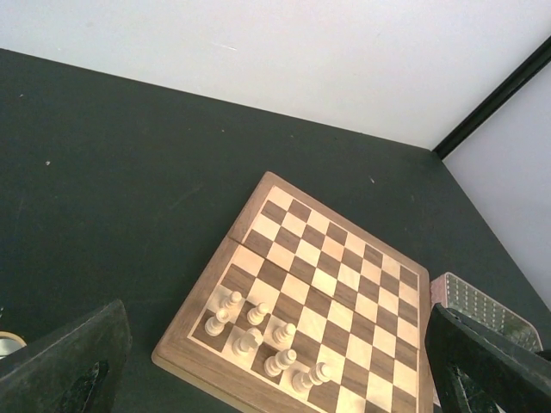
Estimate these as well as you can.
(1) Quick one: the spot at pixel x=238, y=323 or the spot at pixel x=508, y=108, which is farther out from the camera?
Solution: spot at pixel x=508, y=108
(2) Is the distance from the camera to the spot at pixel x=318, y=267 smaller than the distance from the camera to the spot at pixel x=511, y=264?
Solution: yes
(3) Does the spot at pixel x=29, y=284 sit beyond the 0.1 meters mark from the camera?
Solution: yes
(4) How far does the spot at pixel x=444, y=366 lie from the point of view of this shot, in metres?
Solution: 0.085
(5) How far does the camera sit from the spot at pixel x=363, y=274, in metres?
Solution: 0.438
